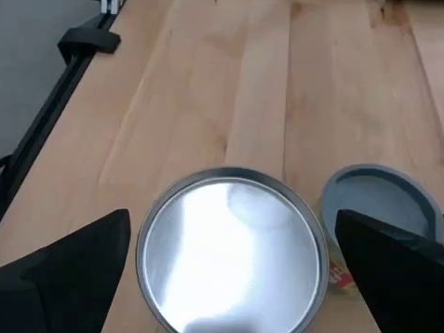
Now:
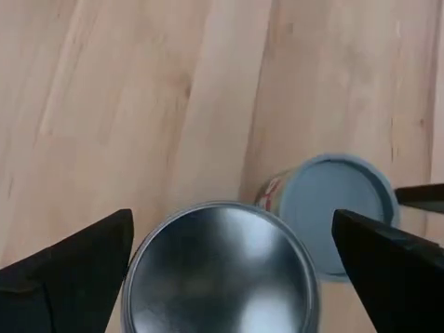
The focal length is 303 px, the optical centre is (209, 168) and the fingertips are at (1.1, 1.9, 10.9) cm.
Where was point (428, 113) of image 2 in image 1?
out of view
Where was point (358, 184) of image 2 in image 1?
[395, 193]
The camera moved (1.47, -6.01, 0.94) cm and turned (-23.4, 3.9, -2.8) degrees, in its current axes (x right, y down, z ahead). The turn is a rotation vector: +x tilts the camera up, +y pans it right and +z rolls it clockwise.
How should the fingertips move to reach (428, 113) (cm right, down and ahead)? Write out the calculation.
In image 1: out of view, so can't triangulate
Estimated depth: about 22.8 cm
Right of the camera: about 16.7 cm
Down from the camera: about -4.2 cm
Offset = (right, down, depth) - fingertips = (16.7, -4.2, 22.8) - (1.1, 1.9, 10.9) = (15.6, -6.1, 11.9) cm
Is that point where the fingertips would close? no
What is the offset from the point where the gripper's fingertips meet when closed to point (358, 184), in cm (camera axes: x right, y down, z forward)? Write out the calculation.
In image 1: (395, 193)
Lens distortion: small
Without the rotation = (395, 193) rotated by (23.4, -3.9, 2.8) degrees = (377, 76)
Parallax in y = 76 - 184 = -108 px
Pixels from centre = 76 - 168 = -92 px
Depth = (focal length * move down - pixels from centre * move ahead) / parallax = (303 * (-6.01) - (-92) * 0.94) / (-108) = (-1821.03 - (-86.48)) / (-108) = -1734.55 / (-108) = 16.1 cm
Right of the camera = (x - centre x) * depth / focal length = (358 - 209) * 16.1 / 303 = 7.9 cm
Down from the camera = (y - centre y) * depth / focal length = (184 - 168) * 16.1 / 303 = 0.9 cm
Offset = (right, down, depth) - fingertips = (7.9, 0.9, 16.1) - (1.1, 1.9, 10.9) = (6.8, -1.0, 5.2) cm
Is that point where the fingertips would close? no
